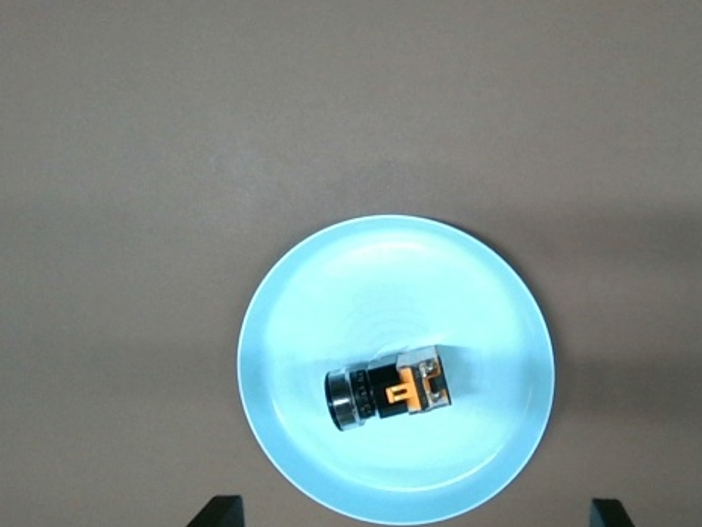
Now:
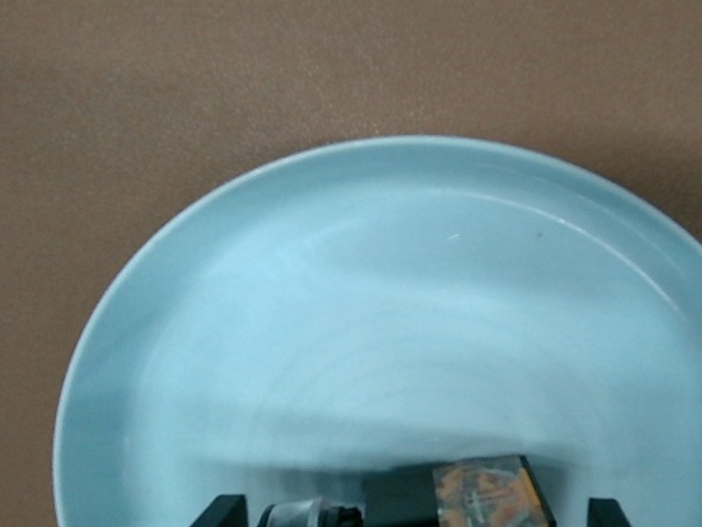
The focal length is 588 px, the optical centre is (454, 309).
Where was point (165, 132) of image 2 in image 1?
[269, 225]
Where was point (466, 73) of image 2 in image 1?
[388, 186]
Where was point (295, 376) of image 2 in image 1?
[333, 321]
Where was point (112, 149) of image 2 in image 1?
[247, 234]
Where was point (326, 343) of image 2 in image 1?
[344, 304]
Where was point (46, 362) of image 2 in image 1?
[223, 331]
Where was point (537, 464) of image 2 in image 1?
[442, 347]
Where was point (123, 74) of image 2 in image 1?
[250, 204]
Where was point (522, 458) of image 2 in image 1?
[434, 344]
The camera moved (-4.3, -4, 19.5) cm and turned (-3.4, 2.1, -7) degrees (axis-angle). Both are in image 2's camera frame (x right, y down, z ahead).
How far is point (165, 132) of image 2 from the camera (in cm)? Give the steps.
Same point in image 1: (269, 225)
Lens distortion: small
Corrected for the turn = (269, 225) rotated by (3.4, -2.1, 7) degrees = (257, 164)
Shift in x = 257 - 165 = 92 px
Pixels from centre = 257 - 454 = -197 px
Depth = (focal length · move right - pixels from centre · move ahead) / shift = (588 · (-4.3) - (-197) · 19.5) / 92 = (-2528.4 - (-3841.5)) / 92 = 1313.1 / 92 = 14.3 cm
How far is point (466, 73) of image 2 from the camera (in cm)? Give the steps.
Same point in image 1: (388, 186)
Lens distortion: small
Corrected for the turn = (388, 186) rotated by (3.4, -2.1, 7) degrees = (383, 140)
Shift in x = 383 - 466 = -83 px
Pixels from centre = 383 - 454 = -71 px
Depth = (focal length · move right - pixels from centre · move ahead) / shift = (588 · (-4.3) - (-71) · 19.5) / (-83) = (-2528.4 - (-1384.5)) / (-83) = -1143.9 / (-83) = 13.8 cm
